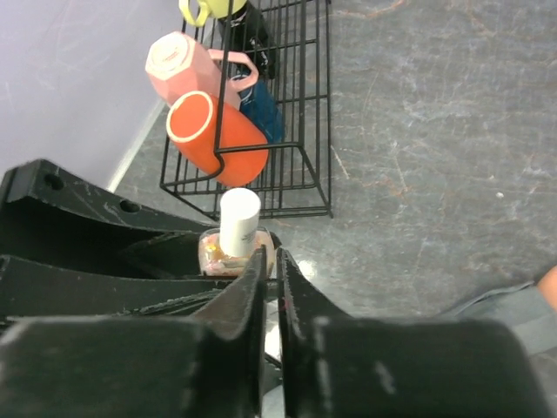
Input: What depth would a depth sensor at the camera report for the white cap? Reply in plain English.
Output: Relative to the camera, the white cap sits at a depth of 13.2 centimetres.
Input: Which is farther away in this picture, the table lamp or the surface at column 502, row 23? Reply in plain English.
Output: I don't see any table lamp in this image.
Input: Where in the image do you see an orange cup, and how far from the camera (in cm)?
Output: column 238, row 133, 36.0 centimetres
